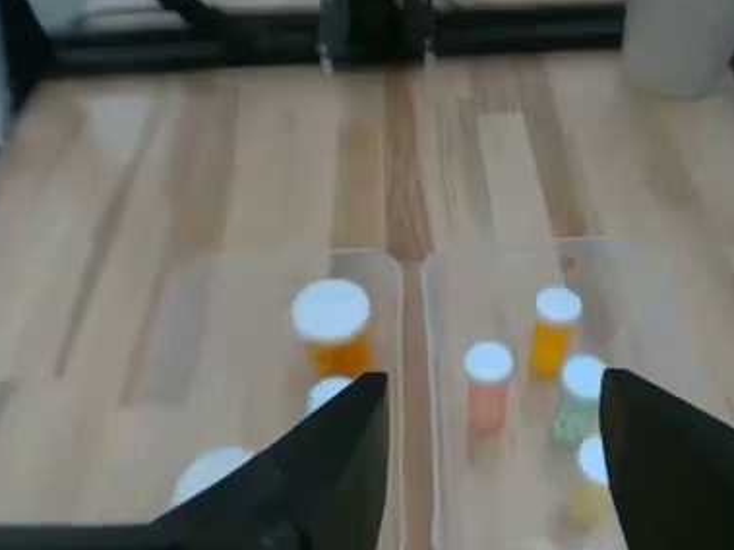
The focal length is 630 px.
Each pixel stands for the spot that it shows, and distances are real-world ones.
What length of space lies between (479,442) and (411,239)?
6.89 inches

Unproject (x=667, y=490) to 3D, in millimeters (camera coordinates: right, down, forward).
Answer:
(37, 26, 73)

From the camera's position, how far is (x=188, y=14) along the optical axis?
642 millimetres

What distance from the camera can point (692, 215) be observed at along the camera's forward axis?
48.0cm

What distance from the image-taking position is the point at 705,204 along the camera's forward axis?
488mm

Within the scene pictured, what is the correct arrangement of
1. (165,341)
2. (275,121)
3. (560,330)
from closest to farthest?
(560,330), (165,341), (275,121)

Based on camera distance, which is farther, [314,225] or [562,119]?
[562,119]

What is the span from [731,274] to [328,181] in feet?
1.067

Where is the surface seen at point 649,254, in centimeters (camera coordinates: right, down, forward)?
(21.4, -1.5, 45.8)

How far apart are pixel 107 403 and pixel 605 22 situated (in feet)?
1.962

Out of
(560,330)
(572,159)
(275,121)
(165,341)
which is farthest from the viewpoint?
(275,121)

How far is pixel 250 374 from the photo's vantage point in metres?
0.419

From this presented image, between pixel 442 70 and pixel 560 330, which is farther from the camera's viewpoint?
pixel 442 70

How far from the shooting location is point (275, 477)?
0.069m

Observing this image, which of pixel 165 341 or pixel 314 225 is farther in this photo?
pixel 314 225

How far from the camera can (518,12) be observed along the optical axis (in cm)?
67.1

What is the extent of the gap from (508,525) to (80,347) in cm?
30.7

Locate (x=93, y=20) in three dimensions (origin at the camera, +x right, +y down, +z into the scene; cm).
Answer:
(-30.2, -28.2, 72.0)

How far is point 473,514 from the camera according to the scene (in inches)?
13.62

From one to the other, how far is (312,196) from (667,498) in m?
0.470

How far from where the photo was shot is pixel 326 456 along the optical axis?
75 mm

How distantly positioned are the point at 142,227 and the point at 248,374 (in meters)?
0.175

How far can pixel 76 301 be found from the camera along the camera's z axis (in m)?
0.472
